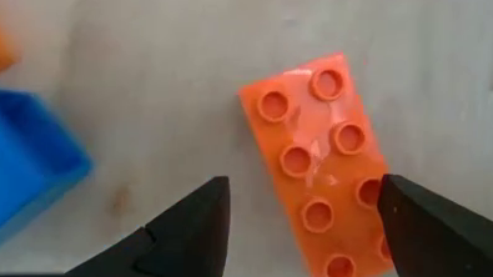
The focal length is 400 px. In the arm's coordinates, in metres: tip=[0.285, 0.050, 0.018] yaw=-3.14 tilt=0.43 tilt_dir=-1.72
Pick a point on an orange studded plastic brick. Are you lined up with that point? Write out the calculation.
Orange studded plastic brick: at (303, 107)
Spot straight below the gripper: (302, 189)
Offset right in the picture ≈ 0.000 m
Offset up in the picture ≈ 0.023 m
Picture right, in the arm's axes = (cos(yaw), sin(yaw)) = (cos(-3.14), sin(-3.14)) = (-1.000, -0.002)
Picture up, in the arm's axes = (-sin(yaw), cos(yaw)) = (0.002, -1.000)
Move = offset right · picture right + offset up · picture up = 0.000 · (-1.000, -0.002) + 0.023 · (0.002, -1.000) = (0.000, -0.023) m
Target = tip + move = (0.285, 0.050) + (0.000, -0.023) = (0.285, 0.027) m
Length of the move = √(0.000² + (-0.023)²) = 0.023 m
Lined up (within 0.02 m)? 0.023 ≥ 0.02, so no
